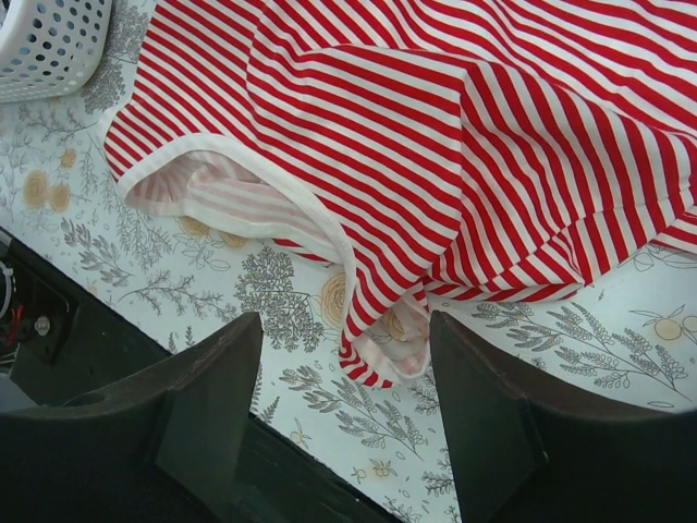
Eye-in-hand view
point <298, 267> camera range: 12.0 in
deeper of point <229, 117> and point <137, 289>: point <137, 289>
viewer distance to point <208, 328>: 13.1 in
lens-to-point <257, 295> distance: 12.5 in
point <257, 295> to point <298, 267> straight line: 1.6 in
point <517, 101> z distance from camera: 7.6 in
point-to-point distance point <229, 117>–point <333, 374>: 7.2 in
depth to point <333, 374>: 11.4 in
